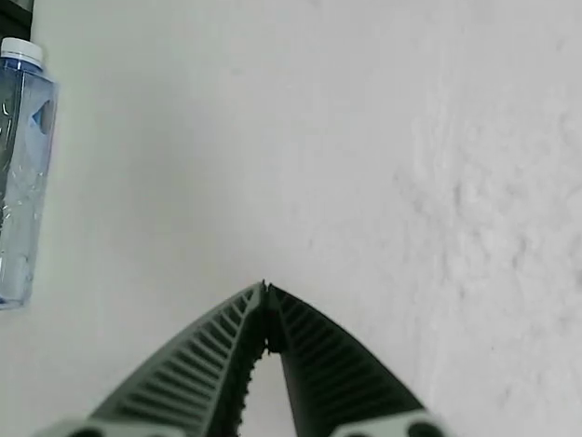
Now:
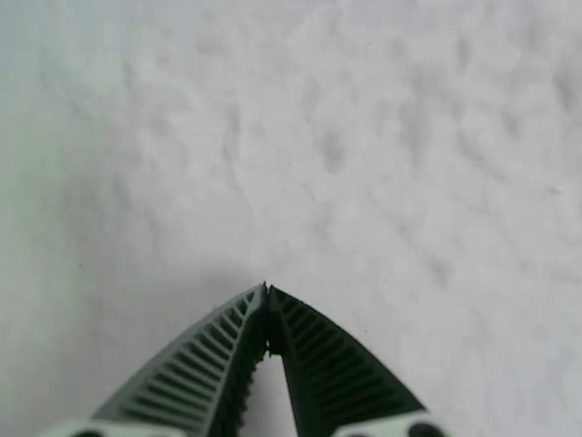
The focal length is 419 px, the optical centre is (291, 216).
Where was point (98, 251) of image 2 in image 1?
[423, 296]
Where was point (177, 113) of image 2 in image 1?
[484, 228]
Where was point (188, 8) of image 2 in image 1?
[502, 162]
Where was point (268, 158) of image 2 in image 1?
[539, 273]
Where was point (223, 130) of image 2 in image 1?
[512, 248]
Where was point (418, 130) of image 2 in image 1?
out of view
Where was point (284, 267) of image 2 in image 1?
[536, 336]
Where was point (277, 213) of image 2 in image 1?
[538, 305]
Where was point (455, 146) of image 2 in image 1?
out of view
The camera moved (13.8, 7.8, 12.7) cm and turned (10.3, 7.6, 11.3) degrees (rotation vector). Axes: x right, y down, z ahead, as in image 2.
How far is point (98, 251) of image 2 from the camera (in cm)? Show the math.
Same point in image 1: (423, 296)
Lens distortion: small
Without the rotation = (423, 296) rotated by (-10.3, -7.6, -11.3) degrees = (389, 350)
Shift in x = 389 - 98 = 291 px
Pixels from centre = 389 - 291 = 98 px
Depth = (focal length * move right - pixels from centre * move ahead) / shift = (419 * 13.8 - 98 * 12.7) / 291 = (5782.2 - 1244.6) / 291 = 4537.6 / 291 = 15.6 cm
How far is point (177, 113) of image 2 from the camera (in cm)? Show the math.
Same point in image 1: (484, 228)
Lens distortion: small
Without the rotation = (484, 228) rotated by (-10.3, -7.6, -11.3) degrees = (428, 270)
Shift in x = 428 - 177 = 251 px
Pixels from centre = 428 - 291 = 137 px
Depth = (focal length * move right - pixels from centre * move ahead) / shift = (419 * 13.8 - 137 * 12.7) / 251 = (5782.2 - 1739.9) / 251 = 4042.3 / 251 = 16.1 cm
